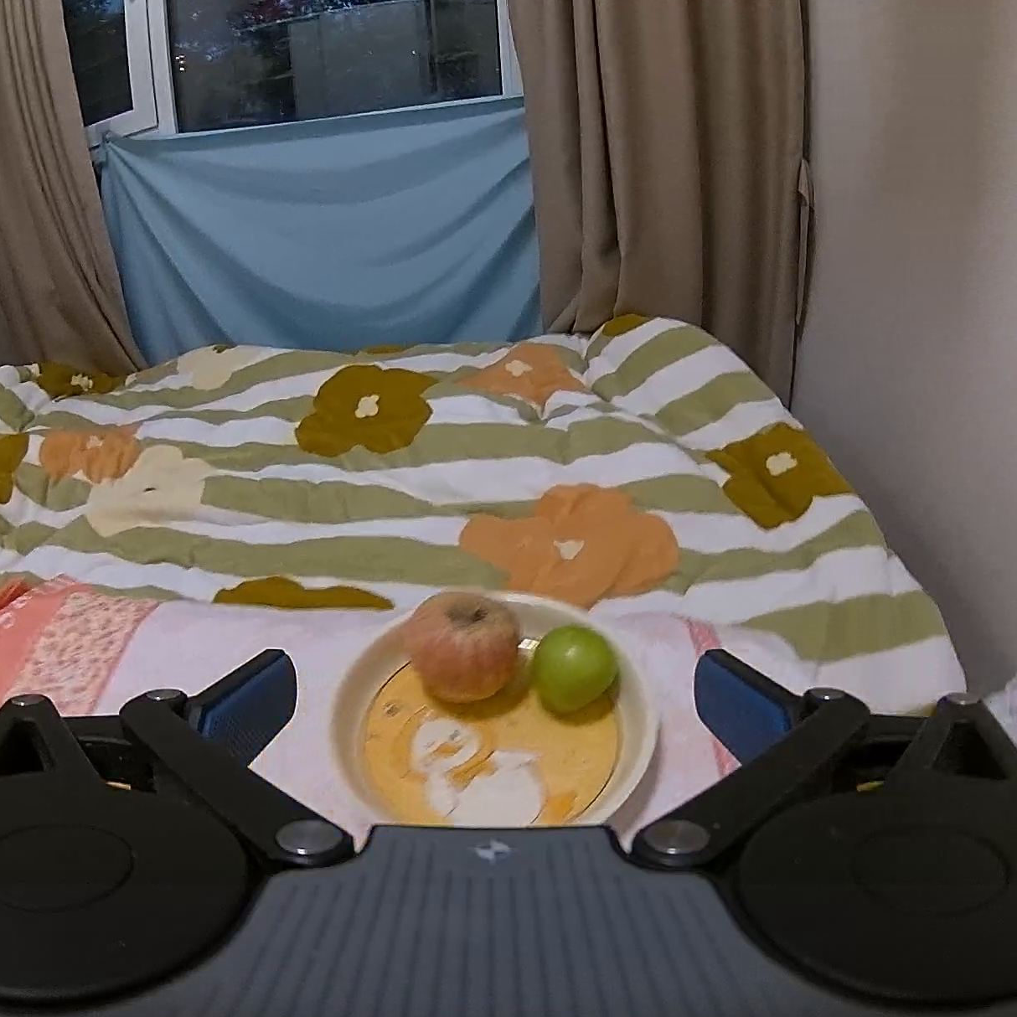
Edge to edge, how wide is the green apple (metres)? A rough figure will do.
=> roughly 0.05 metres
